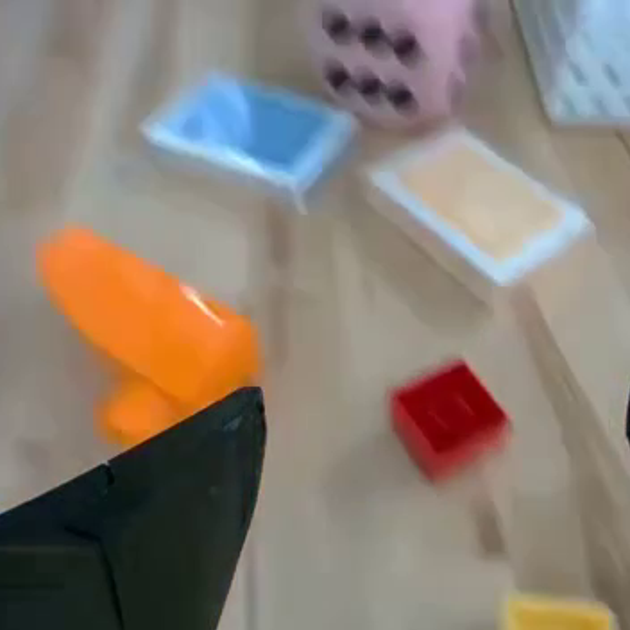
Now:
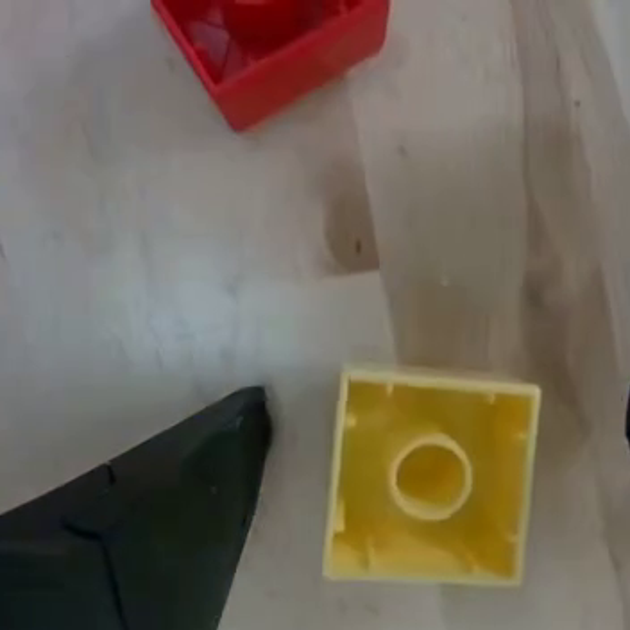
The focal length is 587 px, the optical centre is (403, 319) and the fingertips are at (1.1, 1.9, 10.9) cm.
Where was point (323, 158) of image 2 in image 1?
[473, 499]
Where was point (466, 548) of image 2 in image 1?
out of view
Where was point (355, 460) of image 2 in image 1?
out of view
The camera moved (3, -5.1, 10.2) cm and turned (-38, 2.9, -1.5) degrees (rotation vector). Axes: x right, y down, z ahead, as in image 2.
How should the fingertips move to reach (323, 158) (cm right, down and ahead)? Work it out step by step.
Match in image 1: (473, 499)
Lens distortion: small
With the camera's turn undone = (473, 499) rotated by (38, -2.9, 1.5) degrees = (444, 96)
Shift in x = 444 - 323 = 121 px
Pixels from centre = 444 - 403 = 41 px
Depth = (focal length · move right - pixels from centre · move ahead) / shift = (587 · 3 - 41 · 10.2) / 121 = (1761 - 418.2) / 121 = 1342.8 / 121 = 11.1 cm
Right of the camera = (x - centre x) · depth / focal length = (323 - 403) · 11.1 / 587 = -1.5 cm
Down from the camera = (y - centre y) · depth / focal length = (158 - 319) · 11.1 / 587 = -3.0 cm
Offset = (right, down, depth) - fingertips = (-1.5, -3.0, 11.1) - (1.1, 1.9, 10.9) = (-2.6, -4.9, 0.2) cm
Is that point where the fingertips would close? no
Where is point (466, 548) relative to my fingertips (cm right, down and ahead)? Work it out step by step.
Match in image 1: out of view, so can't triangulate
Depth ≈ 9.7 cm
Right of the camera = (x - centre x) · depth / focal length = (466 - 403) · 9.7 / 587 = 1.0 cm
Down from the camera = (y - centre y) · depth / focal length = (548 - 319) · 9.7 / 587 = 3.8 cm
Offset = (right, down, depth) - fingertips = (1.0, 3.8, 9.7) - (1.1, 1.9, 10.9) = (-0.1, 1.9, -1.2) cm
Is that point where the fingertips would close? maybe
